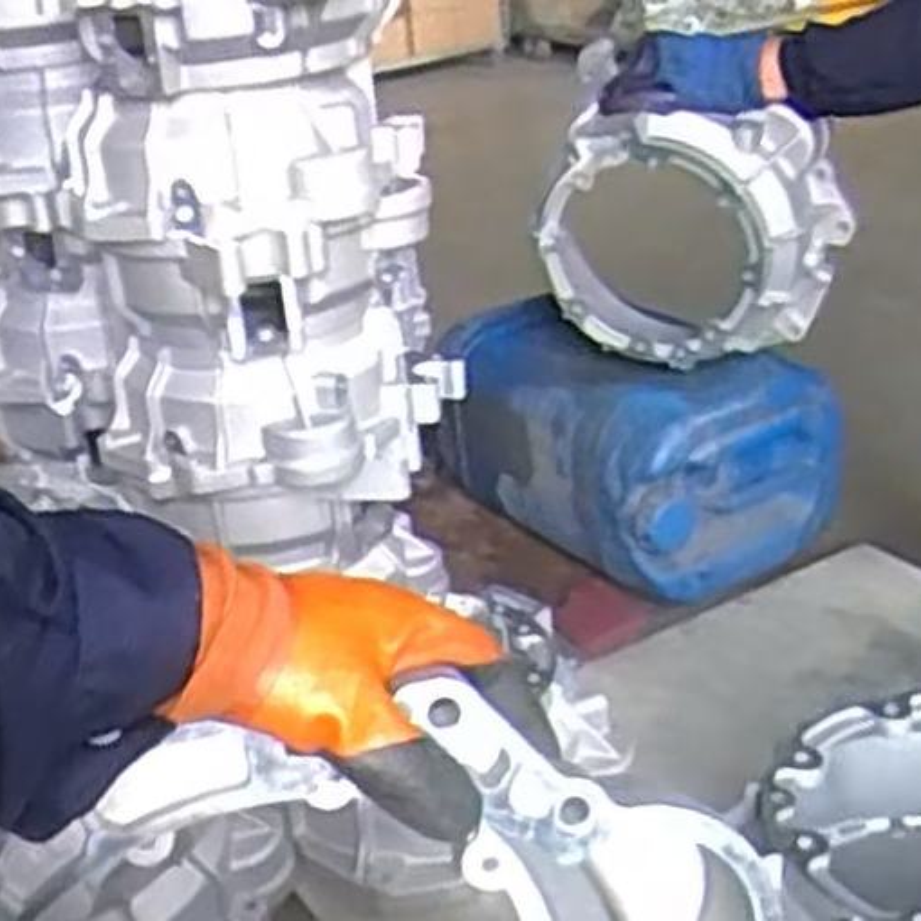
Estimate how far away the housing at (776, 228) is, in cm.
149.9
